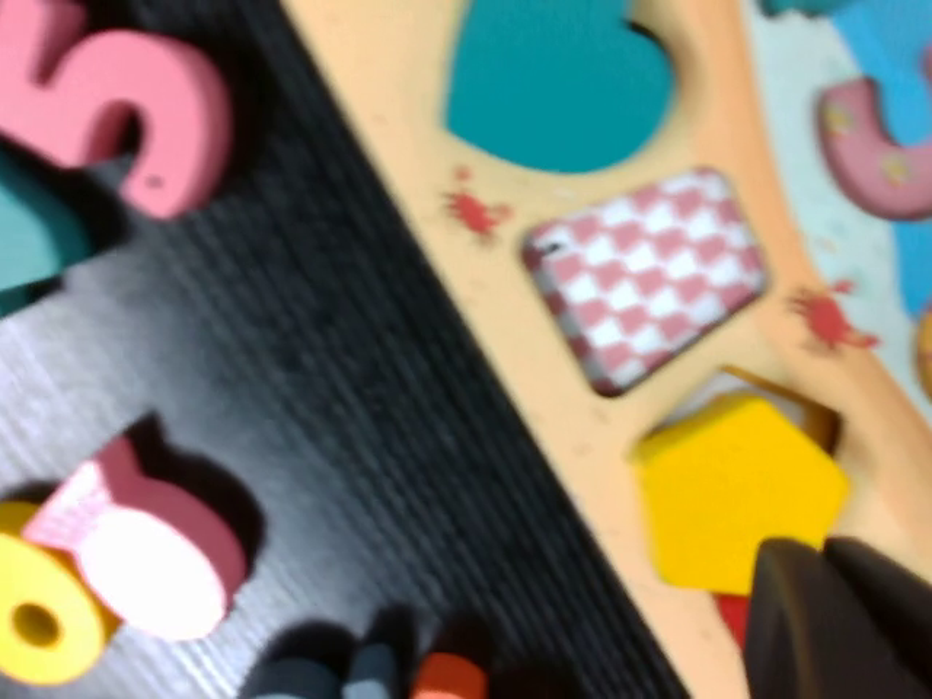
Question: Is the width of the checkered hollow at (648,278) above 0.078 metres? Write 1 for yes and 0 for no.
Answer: 0

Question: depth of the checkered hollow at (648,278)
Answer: about 0.149 metres

